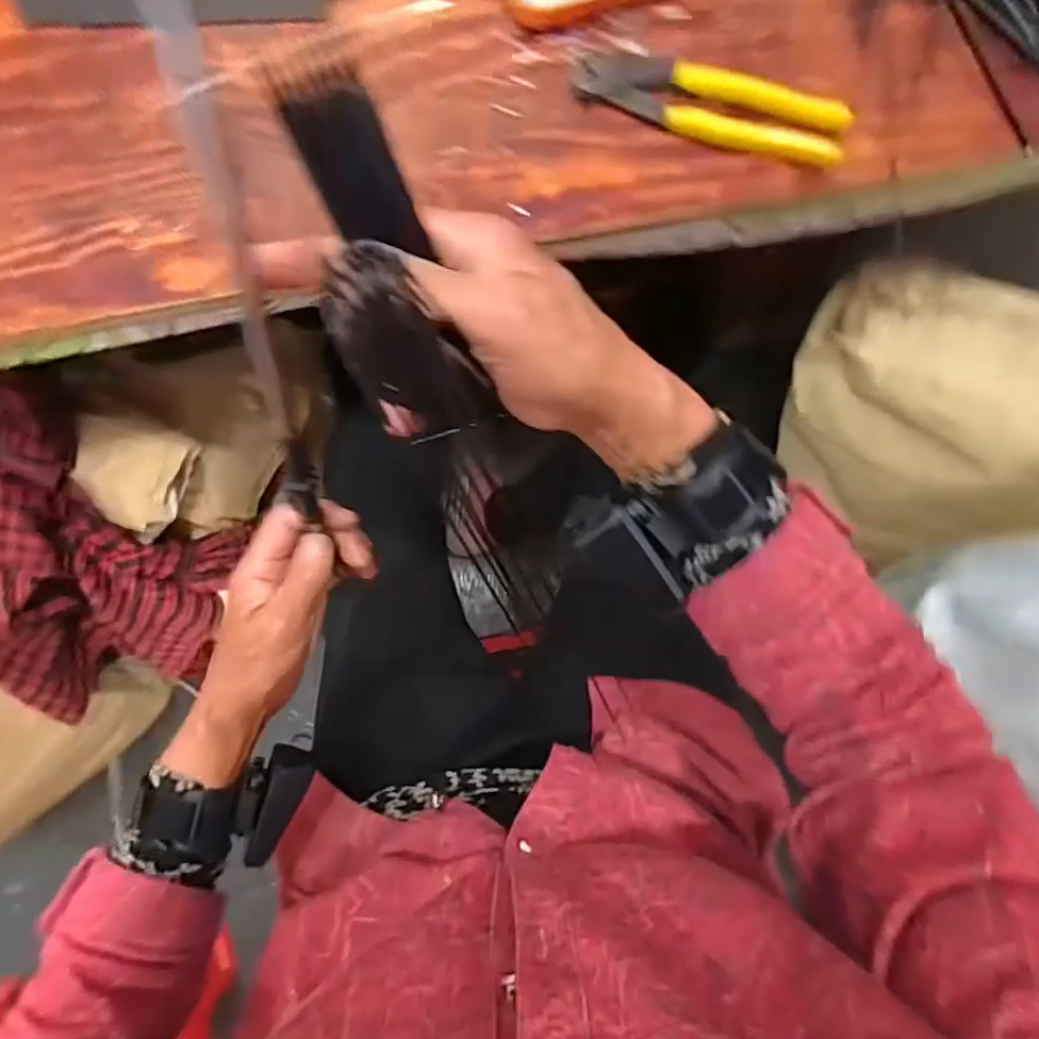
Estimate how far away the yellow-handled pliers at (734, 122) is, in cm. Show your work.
Edges: (574, 68), (844, 134)
Actual size across the view ≈ 16.8 cm
Size in pixels = √((844 - 574)² + (134 - 68)²) = 278 px
Focal length ≈ 610 px
Distance from the camera = focal length · actual size / size in pixels = 610 · 16.8 / 278 = 36.9 cm
